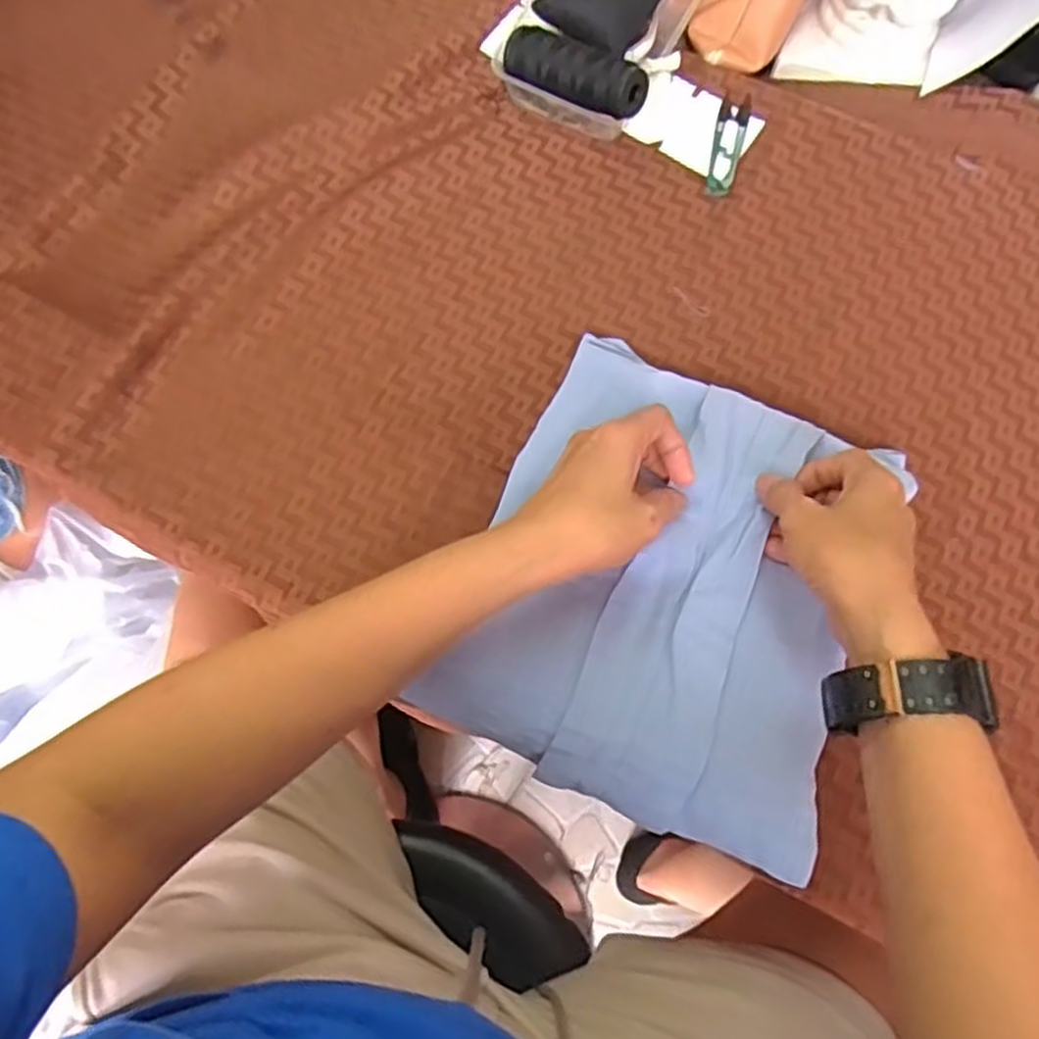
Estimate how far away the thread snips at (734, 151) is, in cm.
59.8
